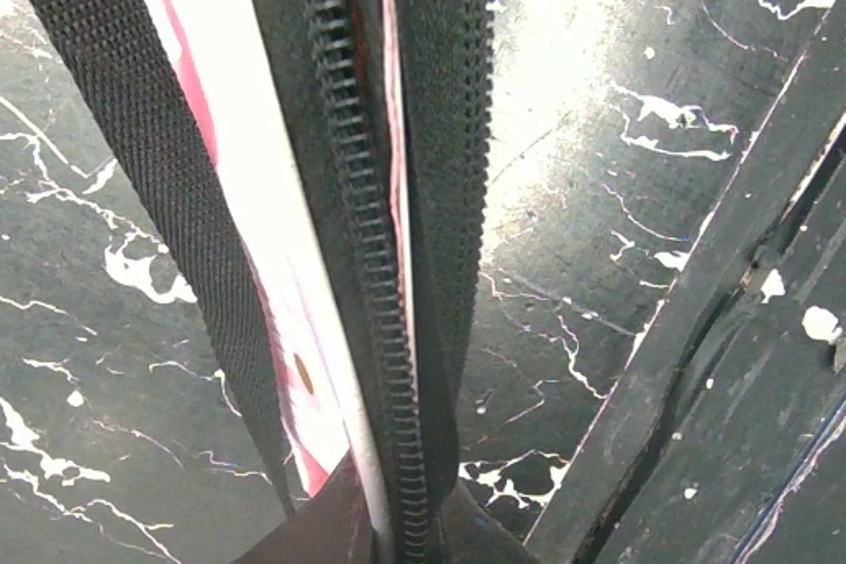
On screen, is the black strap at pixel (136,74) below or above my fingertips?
In the image, the black strap at pixel (136,74) is above the fingertips.
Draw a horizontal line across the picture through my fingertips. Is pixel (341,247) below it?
No.
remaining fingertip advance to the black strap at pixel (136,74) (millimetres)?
Still 37 millimetres.
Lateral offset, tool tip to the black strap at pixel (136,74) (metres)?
0.046 metres left to line up with the black strap at pixel (136,74).
